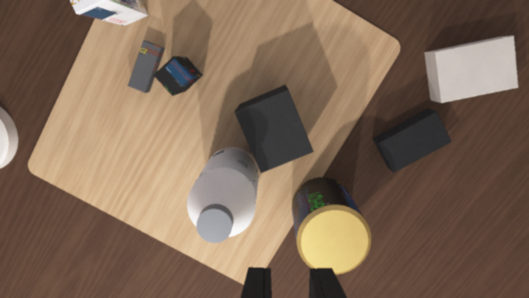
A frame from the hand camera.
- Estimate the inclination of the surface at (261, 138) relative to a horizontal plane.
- 0 degrees
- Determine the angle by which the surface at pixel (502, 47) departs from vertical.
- 90 degrees
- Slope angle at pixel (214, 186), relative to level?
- 60 degrees
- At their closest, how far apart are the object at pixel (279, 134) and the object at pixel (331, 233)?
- 1.9 inches
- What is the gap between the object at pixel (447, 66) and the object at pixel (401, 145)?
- 0.4 inches
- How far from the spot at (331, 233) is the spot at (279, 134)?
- 4.3 inches
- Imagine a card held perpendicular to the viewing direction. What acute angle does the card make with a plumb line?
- 78 degrees
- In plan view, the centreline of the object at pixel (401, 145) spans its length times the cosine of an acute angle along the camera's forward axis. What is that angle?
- 57 degrees
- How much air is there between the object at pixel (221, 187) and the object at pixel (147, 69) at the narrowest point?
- 4.1 inches
